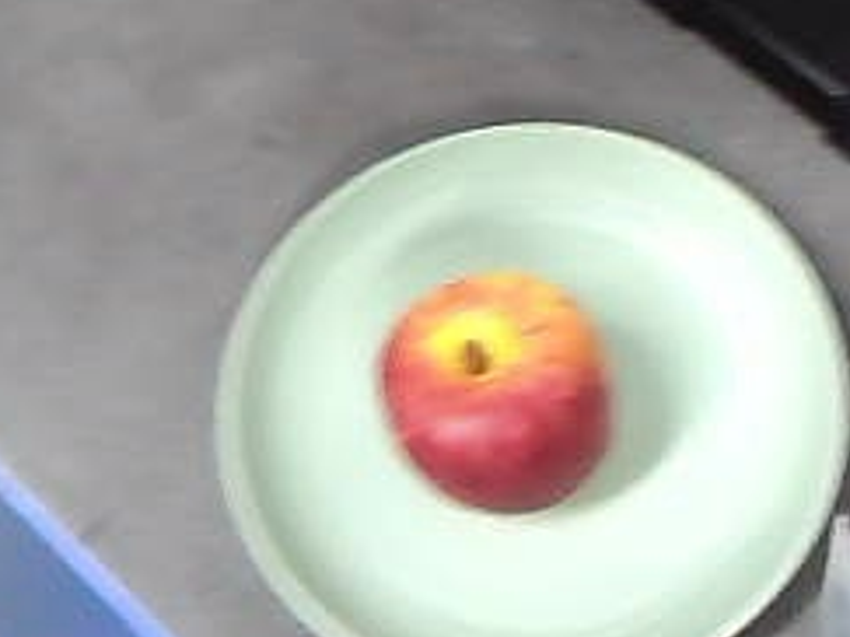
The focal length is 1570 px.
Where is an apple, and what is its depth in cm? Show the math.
Pixel: (498, 379)
Opposite edges: (494, 271), (494, 509)
Size in pixels = 509 - 271 = 238 px
Actual size ≈ 7.2 cm
Distance = focal length · actual size / size in pixels = 1570 · 7.2 / 238 = 47.5 cm
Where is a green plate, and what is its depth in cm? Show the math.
Pixel: (582, 600)
Opposite edges: (218, 414), (848, 414)
Size in pixels = 848 - 218 = 630 px
Actual size ≈ 20.1 cm
Distance = focal length · actual size / size in pixels = 1570 · 20.1 / 630 = 50.1 cm
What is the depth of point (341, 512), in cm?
51.8
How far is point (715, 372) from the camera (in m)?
0.519
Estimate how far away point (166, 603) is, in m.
0.523
